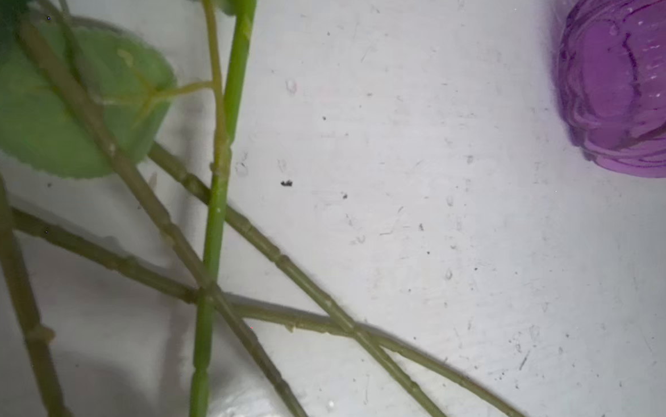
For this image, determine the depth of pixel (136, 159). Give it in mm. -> Around 88 millimetres.
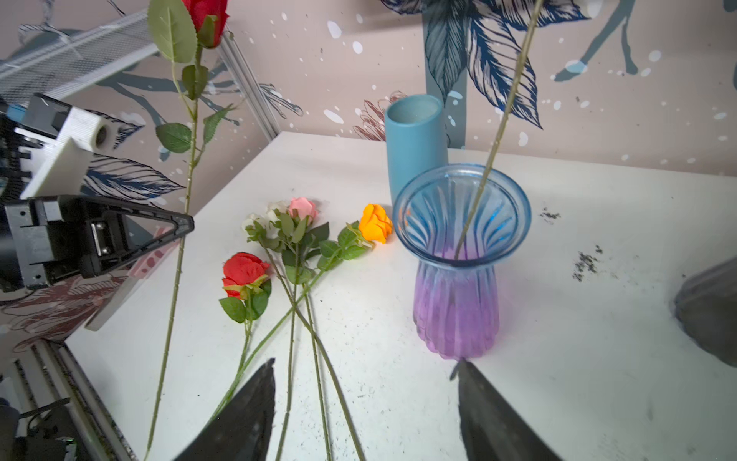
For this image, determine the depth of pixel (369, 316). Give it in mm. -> Around 398 millimetres.
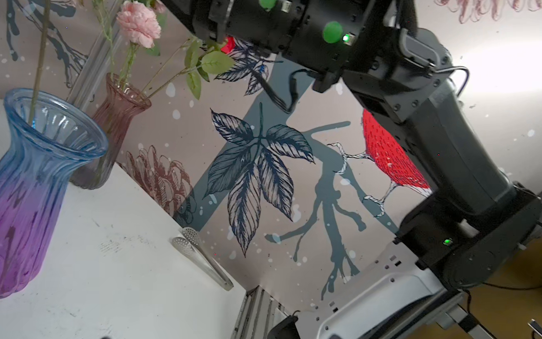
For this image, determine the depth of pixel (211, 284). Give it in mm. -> Around 616 millimetres.
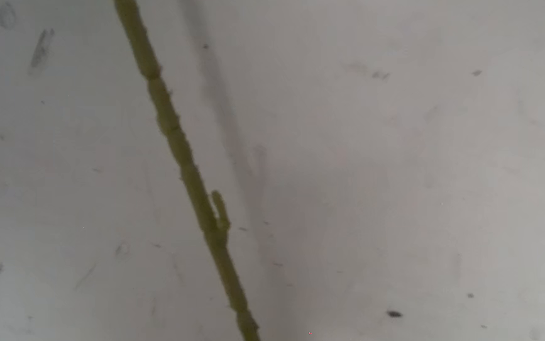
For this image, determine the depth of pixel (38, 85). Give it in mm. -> Around 118 millimetres.
